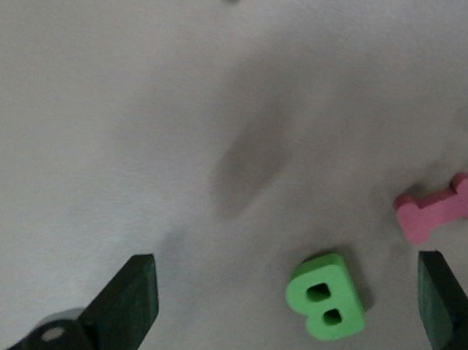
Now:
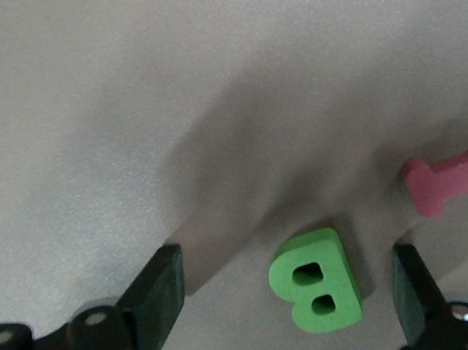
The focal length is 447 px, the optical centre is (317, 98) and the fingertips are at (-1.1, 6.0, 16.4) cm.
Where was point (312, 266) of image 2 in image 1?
[322, 286]
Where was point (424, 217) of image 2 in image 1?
[413, 243]
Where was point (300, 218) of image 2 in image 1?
[311, 245]
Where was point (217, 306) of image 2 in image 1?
[244, 319]
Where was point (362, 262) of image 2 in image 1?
[363, 282]
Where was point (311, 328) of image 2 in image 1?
[322, 336]
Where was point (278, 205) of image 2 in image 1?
[293, 234]
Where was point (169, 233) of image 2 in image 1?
[196, 248]
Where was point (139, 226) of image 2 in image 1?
[167, 236]
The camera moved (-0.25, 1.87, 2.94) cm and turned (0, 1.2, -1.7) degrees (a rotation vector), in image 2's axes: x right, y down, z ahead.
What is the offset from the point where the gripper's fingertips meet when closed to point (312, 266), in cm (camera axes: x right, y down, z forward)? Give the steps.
In image 1: (322, 286)
Lens distortion: small
Without the rotation = (322, 286) rotated by (0, -1.2, 1.7) degrees = (307, 286)
Shift in y = 286 - 266 = 20 px
Pixels from centre = 286 - 98 = 188 px
Depth = (focal length * move down - pixels from centre * move ahead) / shift = (447 * 1.87 - 188 * 2.94) / 20 = (835.89 - 552.72) / 20 = 283.17 / 20 = 14.2 cm
Right of the camera = (x - centre x) * depth / focal length = (312 - 317) * 14.2 / 447 = -0.2 cm
Down from the camera = (y - centre y) * depth / focal length = (266 - 98) * 14.2 / 447 = 5.3 cm
From the fingertips = (right, down, depth) - fingertips = (-0.2, 5.3, 14.2) - (-1.1, 6.0, 16.4) = (0.9, -0.7, -2.2) cm
Between the fingers? yes
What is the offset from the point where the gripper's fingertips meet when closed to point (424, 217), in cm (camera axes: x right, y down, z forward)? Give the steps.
In image 1: (413, 243)
Lens distortion: small
Without the rotation = (413, 243) rotated by (0, -1.2, 1.7) degrees = (399, 245)
Shift in y = 245 - 217 = 28 px
Pixels from centre = 245 - 98 = 147 px
Depth = (focal length * move down - pixels from centre * move ahead) / shift = (447 * 1.87 - 147 * 2.94) / 28 = (835.89 - 432.18) / 28 = 403.71 / 28 = 14.4 cm
Right of the camera = (x - centre x) * depth / focal length = (424 - 317) * 14.4 / 447 = 3.4 cm
Down from the camera = (y - centre y) * depth / focal length = (217 - 98) * 14.4 / 447 = 3.8 cm
From the fingertips = (right, down, depth) - fingertips = (3.4, 3.8, 14.4) - (-1.1, 6.0, 16.4) = (4.5, -2.2, -2.0) cm
Between the fingers? no
